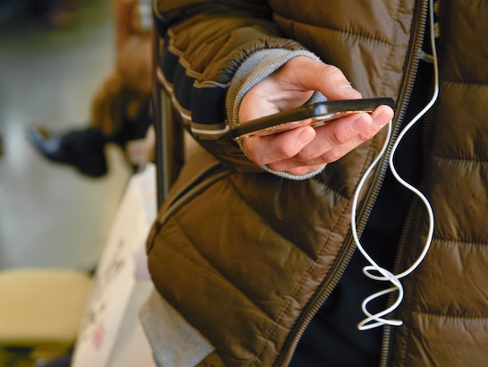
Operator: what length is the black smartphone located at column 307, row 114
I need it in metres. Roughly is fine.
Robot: 0.14 metres
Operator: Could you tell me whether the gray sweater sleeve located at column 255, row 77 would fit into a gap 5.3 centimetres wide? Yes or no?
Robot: no
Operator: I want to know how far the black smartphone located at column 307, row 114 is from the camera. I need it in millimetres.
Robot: 803 millimetres
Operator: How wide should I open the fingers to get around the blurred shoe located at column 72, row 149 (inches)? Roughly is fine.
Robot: 4 inches
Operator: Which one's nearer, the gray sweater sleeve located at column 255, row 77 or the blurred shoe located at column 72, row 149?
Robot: the gray sweater sleeve
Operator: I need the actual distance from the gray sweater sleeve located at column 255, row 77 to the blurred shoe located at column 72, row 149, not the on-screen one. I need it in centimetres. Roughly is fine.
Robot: 198 centimetres
